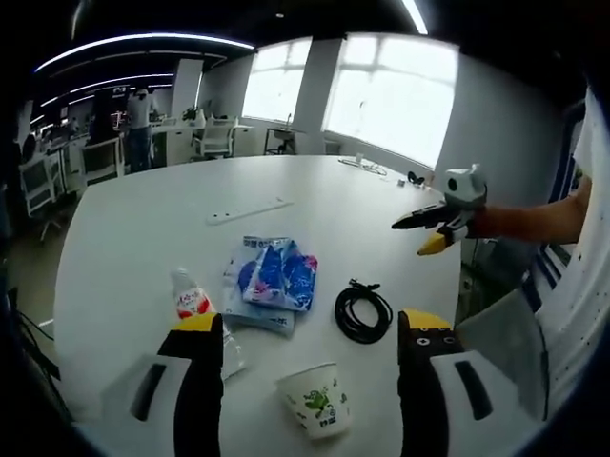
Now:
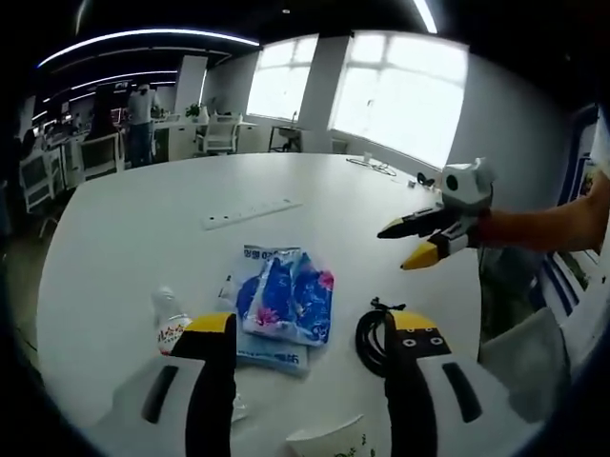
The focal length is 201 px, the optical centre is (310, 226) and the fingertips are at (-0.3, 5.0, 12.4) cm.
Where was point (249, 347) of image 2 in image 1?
[247, 313]
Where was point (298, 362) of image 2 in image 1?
[286, 323]
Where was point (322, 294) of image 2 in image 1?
[307, 273]
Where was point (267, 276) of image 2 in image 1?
[262, 260]
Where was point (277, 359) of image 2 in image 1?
[270, 320]
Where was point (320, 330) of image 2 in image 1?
[305, 300]
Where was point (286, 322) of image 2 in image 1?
[277, 289]
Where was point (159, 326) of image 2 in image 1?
[177, 295]
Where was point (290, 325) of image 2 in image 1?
[280, 292]
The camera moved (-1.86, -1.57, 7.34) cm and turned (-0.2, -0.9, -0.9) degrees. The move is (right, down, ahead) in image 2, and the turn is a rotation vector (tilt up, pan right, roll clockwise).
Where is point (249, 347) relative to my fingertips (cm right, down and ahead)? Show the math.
Match in image 1: (247, 313)
Lens distortion: too large to triangulate
Depth ~ 19.2 cm
Right of the camera ~ -7.0 cm
Down from the camera ~ 13.8 cm
Offset = (right, down, depth) - fingertips = (-7.0, 13.8, 19.2) - (-0.3, 5.0, 12.4) = (-6.7, 8.8, 6.8) cm
If I closed now, would that point be between the fingertips? no
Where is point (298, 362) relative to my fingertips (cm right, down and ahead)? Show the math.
Match in image 1: (286, 323)
Lens distortion: too large to triangulate
Depth ~ 18.8 cm
Right of the camera ~ -1.3 cm
Down from the camera ~ 15.2 cm
Offset = (right, down, depth) - fingertips = (-1.3, 15.2, 18.8) - (-0.3, 5.0, 12.4) = (-1.0, 10.2, 6.4) cm
If I closed now, would that point be between the fingertips? no
